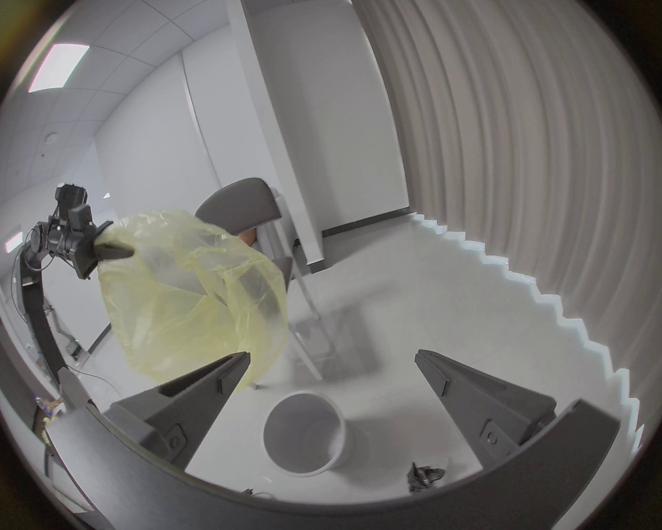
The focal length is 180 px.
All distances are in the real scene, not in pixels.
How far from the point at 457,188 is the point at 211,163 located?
2390 millimetres

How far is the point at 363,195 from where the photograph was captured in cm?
190.7

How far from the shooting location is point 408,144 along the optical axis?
1.495 m

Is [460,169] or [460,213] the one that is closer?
[460,169]

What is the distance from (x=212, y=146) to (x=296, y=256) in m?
1.553

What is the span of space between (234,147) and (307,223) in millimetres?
1285

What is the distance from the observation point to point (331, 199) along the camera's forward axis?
1911mm

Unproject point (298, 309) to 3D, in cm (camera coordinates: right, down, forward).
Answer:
(-21.0, 28.1, 113.4)

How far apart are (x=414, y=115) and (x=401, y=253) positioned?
3.993 ft

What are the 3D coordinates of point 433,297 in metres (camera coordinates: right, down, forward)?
(0.556, 0.172, 0.875)

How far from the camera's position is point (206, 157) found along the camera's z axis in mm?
1557

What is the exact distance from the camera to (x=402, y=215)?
6.764 ft

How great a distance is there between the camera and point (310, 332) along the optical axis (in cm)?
93.5

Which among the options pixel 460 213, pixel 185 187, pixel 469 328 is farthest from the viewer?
pixel 185 187

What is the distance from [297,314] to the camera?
1.095 m

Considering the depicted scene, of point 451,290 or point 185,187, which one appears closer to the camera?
point 451,290

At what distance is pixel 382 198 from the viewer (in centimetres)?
193.7

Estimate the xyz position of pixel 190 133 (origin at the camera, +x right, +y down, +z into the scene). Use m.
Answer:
(-1.561, -1.475, 1.391)

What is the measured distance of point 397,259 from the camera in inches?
51.14

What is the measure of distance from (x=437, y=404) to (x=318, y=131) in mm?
2199

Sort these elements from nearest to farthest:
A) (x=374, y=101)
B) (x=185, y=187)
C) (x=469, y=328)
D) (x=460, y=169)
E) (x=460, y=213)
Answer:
(x=469, y=328) < (x=460, y=169) < (x=460, y=213) < (x=374, y=101) < (x=185, y=187)

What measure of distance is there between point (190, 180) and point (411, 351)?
8.531 ft

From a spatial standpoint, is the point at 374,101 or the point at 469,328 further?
the point at 374,101
